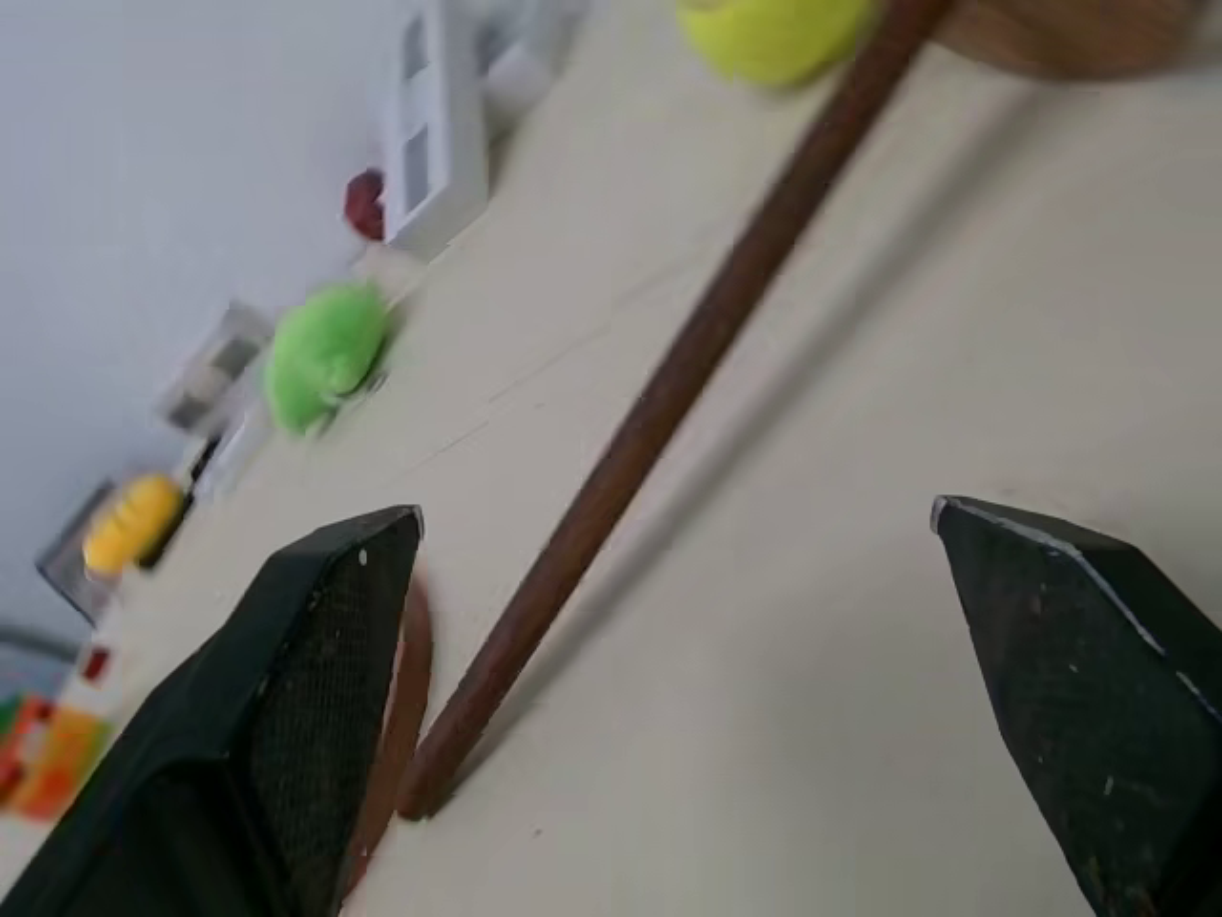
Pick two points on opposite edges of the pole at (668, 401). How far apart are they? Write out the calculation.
Actual span ≈ 1.1 cm
Edge pixels: (644, 386), (686, 413)
Span in the image = sqrt((686 - 644)^2 + (413 - 386)^2) = 50 px
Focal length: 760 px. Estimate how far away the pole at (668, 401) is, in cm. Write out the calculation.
Distance = focal length * actual span / span in the image = 760 * 1.1 / 50 = 16.7 cm
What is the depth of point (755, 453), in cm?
18.1
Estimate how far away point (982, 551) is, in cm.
9.0
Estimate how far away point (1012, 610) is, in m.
0.083
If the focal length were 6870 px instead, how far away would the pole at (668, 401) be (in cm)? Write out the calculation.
Distance = focal length * actual span / span in the image = 6870 * 1.1 / 50 = 151.1 cm
